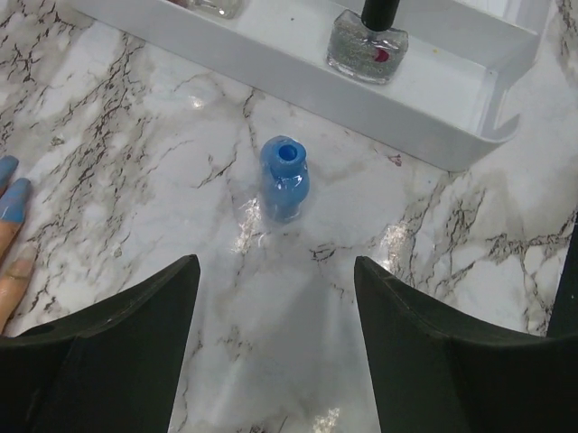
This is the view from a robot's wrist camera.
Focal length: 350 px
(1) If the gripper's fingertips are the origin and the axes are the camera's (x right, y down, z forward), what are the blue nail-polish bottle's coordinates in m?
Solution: (0.003, -0.045, -0.005)
